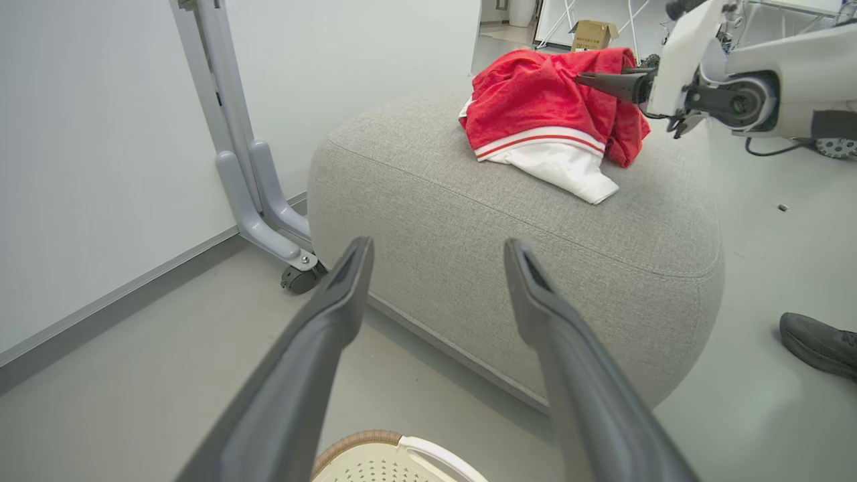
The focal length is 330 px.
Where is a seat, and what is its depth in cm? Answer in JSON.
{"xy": [469, 221], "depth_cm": 37.0}
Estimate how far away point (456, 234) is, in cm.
37.7
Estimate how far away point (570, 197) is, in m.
0.355
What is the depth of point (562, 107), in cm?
35.6
